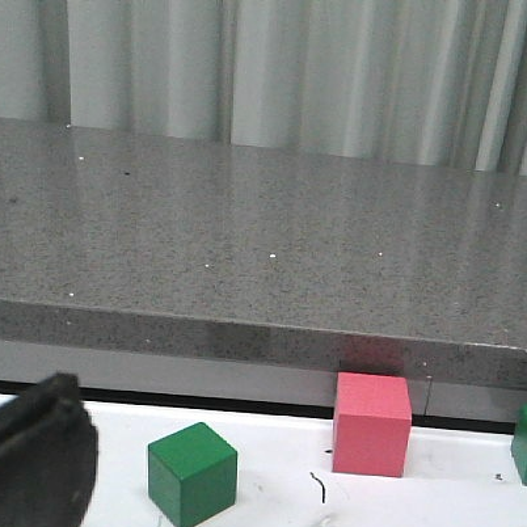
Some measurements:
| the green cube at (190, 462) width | 3.0 in. |
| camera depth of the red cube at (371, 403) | 20.5 in. |
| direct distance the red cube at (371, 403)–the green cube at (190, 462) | 5.9 in. |
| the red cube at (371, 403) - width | 2.3 in. |
